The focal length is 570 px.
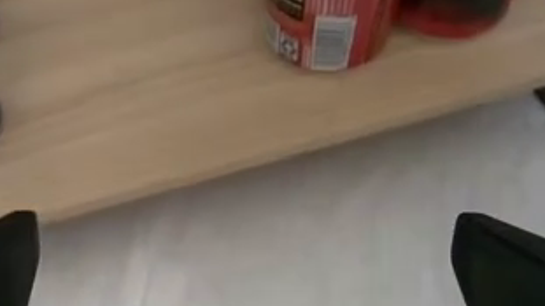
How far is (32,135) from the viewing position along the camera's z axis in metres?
0.278

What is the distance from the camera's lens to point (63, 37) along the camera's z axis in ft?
1.021

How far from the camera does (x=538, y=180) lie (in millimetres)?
322

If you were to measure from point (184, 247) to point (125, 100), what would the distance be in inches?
3.30

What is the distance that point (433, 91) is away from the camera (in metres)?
0.291

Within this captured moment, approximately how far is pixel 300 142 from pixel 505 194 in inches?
4.55

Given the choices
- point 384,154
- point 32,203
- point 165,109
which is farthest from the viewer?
point 384,154

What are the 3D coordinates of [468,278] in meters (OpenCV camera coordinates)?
(0.033, 0.022, 0.106)

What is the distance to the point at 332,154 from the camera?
1.079 feet

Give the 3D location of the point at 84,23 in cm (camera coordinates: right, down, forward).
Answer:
(-10.9, -7.6, 31.6)

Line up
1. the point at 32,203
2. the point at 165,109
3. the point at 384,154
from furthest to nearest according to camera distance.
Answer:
the point at 384,154 > the point at 165,109 > the point at 32,203

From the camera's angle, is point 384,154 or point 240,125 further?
point 384,154

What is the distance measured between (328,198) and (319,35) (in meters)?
0.092

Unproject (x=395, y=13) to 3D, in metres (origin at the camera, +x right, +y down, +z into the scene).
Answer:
(0.057, -0.068, 0.286)

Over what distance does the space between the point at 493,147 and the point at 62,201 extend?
23.1cm

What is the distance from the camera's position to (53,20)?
1.044 feet

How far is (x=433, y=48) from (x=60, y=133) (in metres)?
0.195

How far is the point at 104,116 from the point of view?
0.284 metres

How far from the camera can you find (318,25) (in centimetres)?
26.3

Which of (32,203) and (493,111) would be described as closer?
(32,203)

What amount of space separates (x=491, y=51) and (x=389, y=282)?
125mm

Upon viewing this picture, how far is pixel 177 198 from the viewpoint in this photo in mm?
312

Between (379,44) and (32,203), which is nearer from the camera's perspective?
(32,203)
